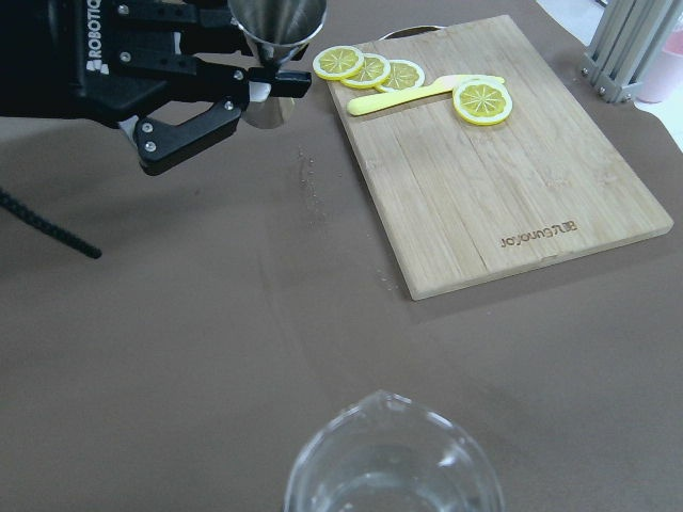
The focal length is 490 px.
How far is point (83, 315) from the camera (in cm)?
40.9
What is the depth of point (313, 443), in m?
0.346
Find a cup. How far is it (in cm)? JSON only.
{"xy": [390, 456], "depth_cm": 34.1}
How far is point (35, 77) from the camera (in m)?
0.232
